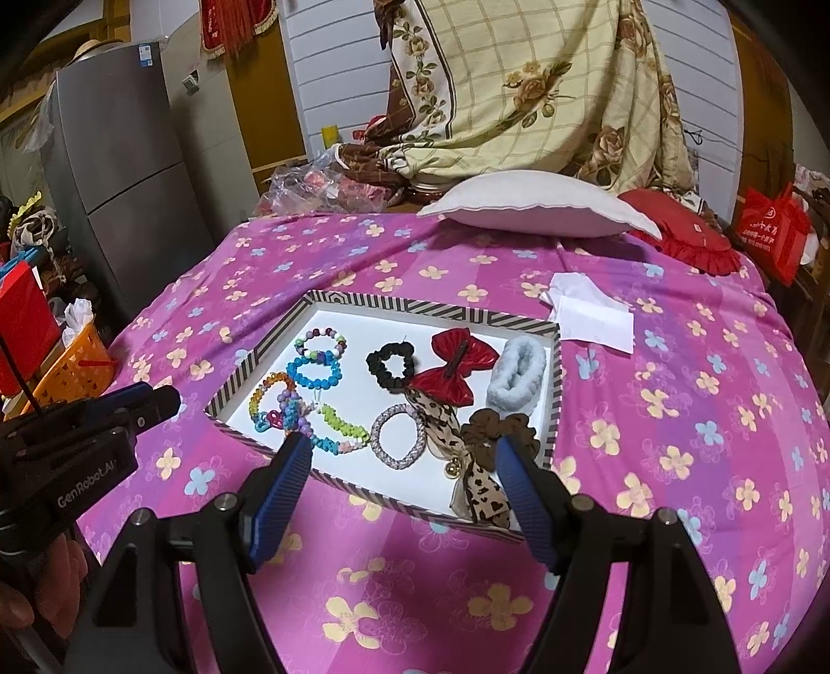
Question: How long would a straight line from the white pillow at pixel 528,202 to the grey fluffy scrunchie at pixel 514,389 be? Roughly is fine.
Answer: About 35 cm.

Question: I want to know how far the grey fluffy scrunchie at pixel 514,389 is from the camera. Roughly is fine.
Answer: About 26 cm.

Question: Can you estimate how wide the black scrunchie at pixel 404,349 actually is? Roughly is fine.
Answer: About 5 cm.

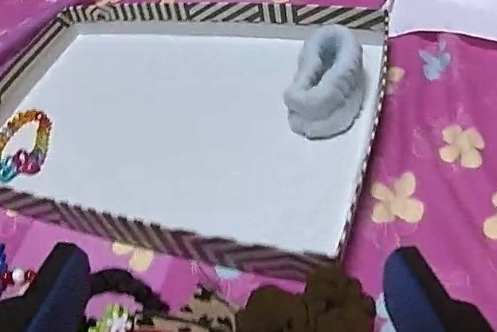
Question: How long would a straight line from the brown scrunchie at pixel 318,328 to the grey scrunchie at pixel 326,93 be? Roughly is fine.
Answer: About 15 cm.

Question: I want to know how far the grey scrunchie at pixel 326,93 is from the camera. Roughly is fine.
Answer: About 31 cm.

